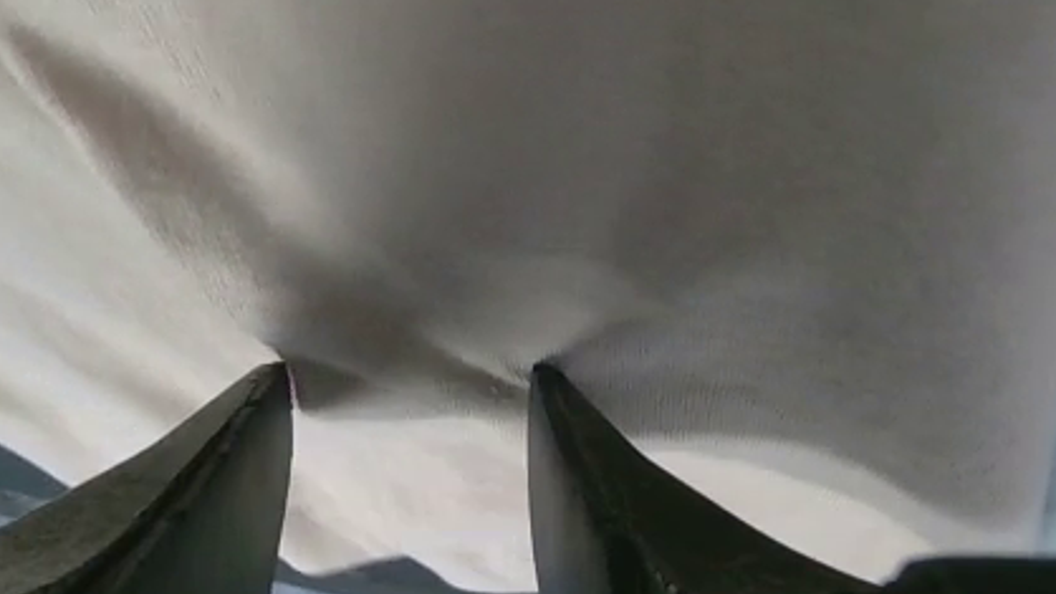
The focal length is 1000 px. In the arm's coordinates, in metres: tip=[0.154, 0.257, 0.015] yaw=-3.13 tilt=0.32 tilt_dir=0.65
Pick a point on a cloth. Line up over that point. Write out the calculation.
Cloth: at (721, 39)
Spot straight below the gripper: (423, 331)
Offset right in the image ≈ 0.030 m
Offset up in the image ≈ 0.063 m
Image right, in the arm's axes = (cos(yaw), sin(yaw)) = (cos(-3.13), sin(-3.13)) = (-1.000, -0.012)
Image up, in the arm's axes = (-sin(yaw), cos(yaw)) = (0.012, -1.000)
Move = offset right × image right + offset up × image up = 0.030 × (-1.000, -0.012) + 0.063 × (0.012, -1.000) = (-0.029, -0.063) m
Target = tip + move = (0.154, 0.257) + (-0.029, -0.063) = (0.125, 0.194) m
Distance to move = √((-0.029)² + (-0.063)²) = 0.069 m
Lined up to begin with (within 0.02 m)? 0.069 ≥ 0.02, so no
